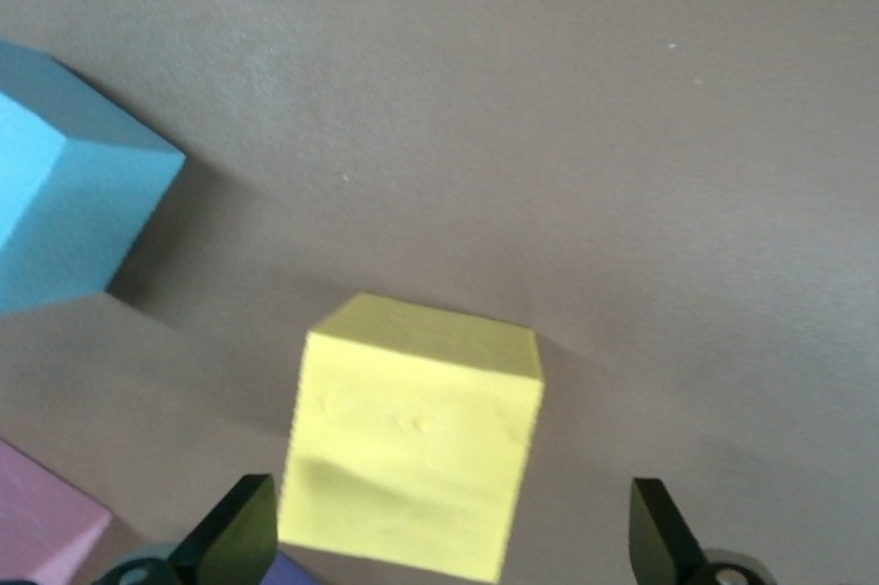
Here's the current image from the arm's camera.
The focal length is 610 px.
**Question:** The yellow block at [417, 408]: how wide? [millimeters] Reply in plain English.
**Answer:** The physical width of the yellow block at [417, 408] comes out to 61 mm.

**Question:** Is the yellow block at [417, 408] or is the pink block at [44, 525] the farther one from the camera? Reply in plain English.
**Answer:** In terms of distance to the camera, between the yellow block at [417, 408] and the pink block at [44, 525] the larger belongs to the pink block.

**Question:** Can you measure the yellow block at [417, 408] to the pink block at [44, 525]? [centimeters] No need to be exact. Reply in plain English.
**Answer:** The straight-line distance between the yellow block at [417, 408] and the pink block at [44, 525] is 15 cm.

